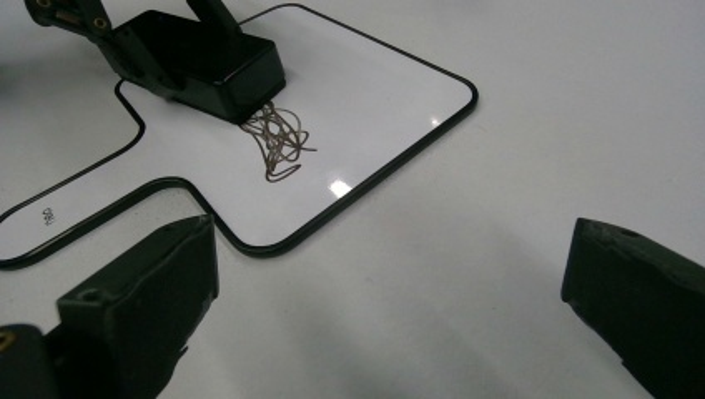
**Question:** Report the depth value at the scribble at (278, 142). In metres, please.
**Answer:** 0.20 m

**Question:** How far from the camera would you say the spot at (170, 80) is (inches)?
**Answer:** 8 in

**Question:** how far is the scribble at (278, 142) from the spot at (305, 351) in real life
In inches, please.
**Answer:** 4 in

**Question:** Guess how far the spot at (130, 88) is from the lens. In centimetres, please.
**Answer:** 25 cm

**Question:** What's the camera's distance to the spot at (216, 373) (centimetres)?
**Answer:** 13 cm

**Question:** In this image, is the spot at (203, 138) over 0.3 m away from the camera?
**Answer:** no

